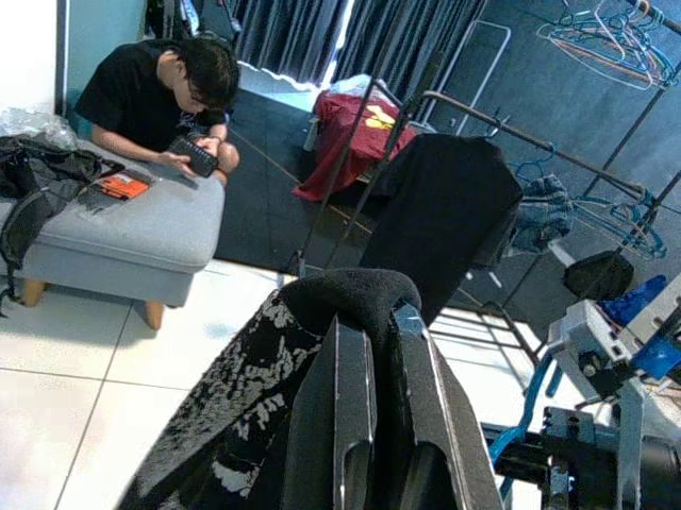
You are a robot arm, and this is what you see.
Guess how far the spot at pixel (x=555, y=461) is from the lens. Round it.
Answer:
23 cm
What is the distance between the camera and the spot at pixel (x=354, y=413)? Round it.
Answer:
7 cm
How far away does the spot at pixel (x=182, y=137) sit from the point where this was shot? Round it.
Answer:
134 cm
